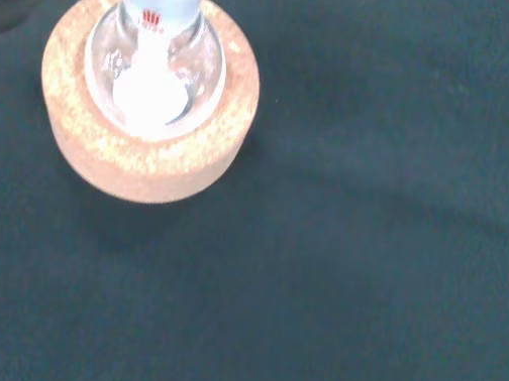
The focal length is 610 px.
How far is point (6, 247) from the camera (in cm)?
22.6
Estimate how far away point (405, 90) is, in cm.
28.0
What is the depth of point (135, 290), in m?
0.231
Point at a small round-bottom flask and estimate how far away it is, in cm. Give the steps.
Location: (154, 62)
Edge pixels: (85, 57), (224, 57)
Apparent size = 224 - 85 = 139 px
Actual size ~ 5.0 cm
Depth = focal length * actual size / apparent size = 610 * 5.0 / 139 = 21.9 cm
